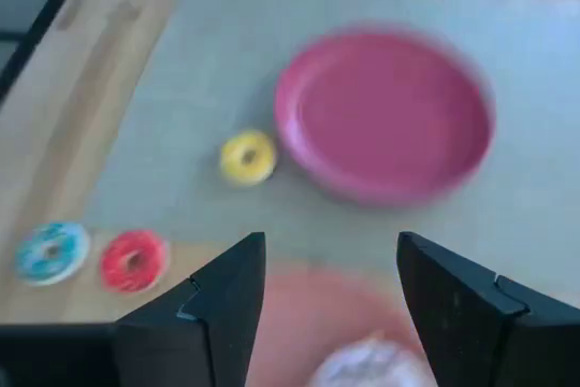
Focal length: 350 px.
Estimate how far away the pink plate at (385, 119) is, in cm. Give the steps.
True size ≈ 19.6 cm
Edge pixels: (276, 116), (491, 116)
Apparent size = 491 − 276 = 215 px
Distance = focal length × true size / apparent size = 350 × 19.6 / 215 = 31.9 cm
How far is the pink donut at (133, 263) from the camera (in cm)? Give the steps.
True size ≈ 4.8 cm
Edge pixels: (101, 261), (167, 261)
Apparent size = 167 − 101 = 66 px
Distance = focal length × true size / apparent size = 350 × 4.8 / 66 = 25.5 cm
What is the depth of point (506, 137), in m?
0.332
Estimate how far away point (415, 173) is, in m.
0.307
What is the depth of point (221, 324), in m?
0.064
